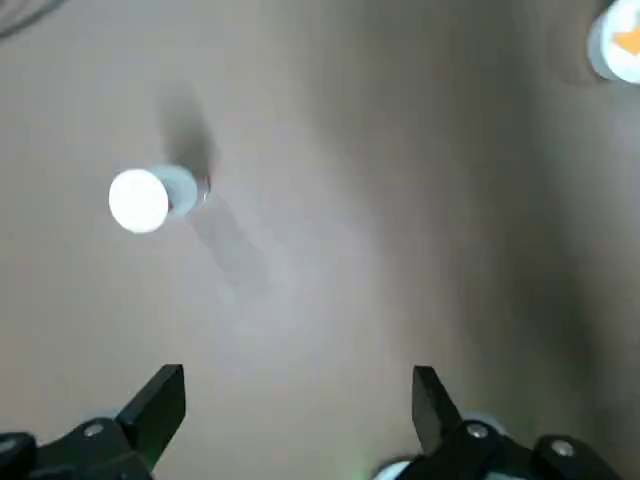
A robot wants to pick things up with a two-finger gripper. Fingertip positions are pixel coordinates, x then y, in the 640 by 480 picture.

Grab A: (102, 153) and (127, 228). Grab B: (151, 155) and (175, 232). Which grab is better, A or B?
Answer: B

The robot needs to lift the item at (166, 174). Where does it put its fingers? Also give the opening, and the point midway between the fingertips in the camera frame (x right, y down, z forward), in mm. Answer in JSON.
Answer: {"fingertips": [[136, 160], [164, 233]], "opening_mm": 83, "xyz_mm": [-186, -52, 420]}

